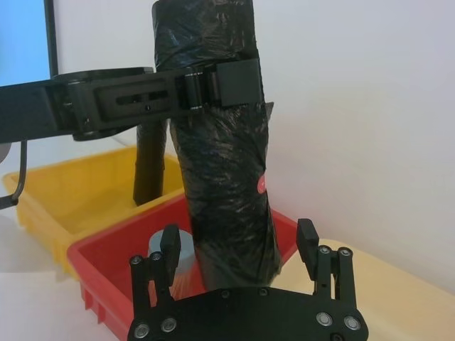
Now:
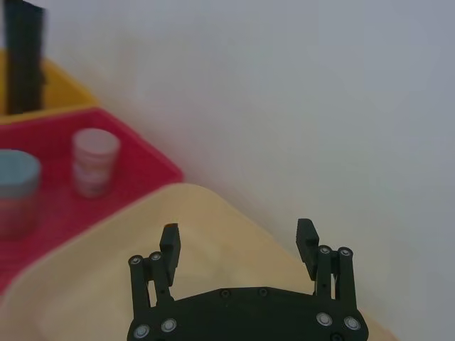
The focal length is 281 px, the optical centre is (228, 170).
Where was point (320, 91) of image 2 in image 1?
[444, 132]
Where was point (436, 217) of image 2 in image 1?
out of view
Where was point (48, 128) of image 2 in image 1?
[179, 213]
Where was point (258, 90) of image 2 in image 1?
[370, 144]
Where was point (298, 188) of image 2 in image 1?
[439, 234]
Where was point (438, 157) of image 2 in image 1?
out of view
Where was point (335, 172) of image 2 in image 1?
out of view
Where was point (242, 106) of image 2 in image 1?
[354, 162]
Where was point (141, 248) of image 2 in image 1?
hidden
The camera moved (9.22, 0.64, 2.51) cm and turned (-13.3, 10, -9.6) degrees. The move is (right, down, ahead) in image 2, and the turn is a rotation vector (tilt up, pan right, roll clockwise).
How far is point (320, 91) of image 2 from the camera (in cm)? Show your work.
In image 1: (444, 132)
Lens distortion: small
With the camera's turn undone = (444, 132) rotated by (13.3, -10, 9.6) degrees = (390, 102)
Parallax in x = 390 - 320 = 70 px
Pixels from centre = 390 - 228 = 162 px
Depth = (focal length * move right - pixels from centre * move ahead) / parallax = (281 * 9.22 - 162 * 2.51) / 70 = (2590.82 - 406.62) / 70 = 2184.2 / 70 = 31.2 cm
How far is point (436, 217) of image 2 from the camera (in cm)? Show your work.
In image 1: out of view, so can't triangulate
Depth: about 28.4 cm
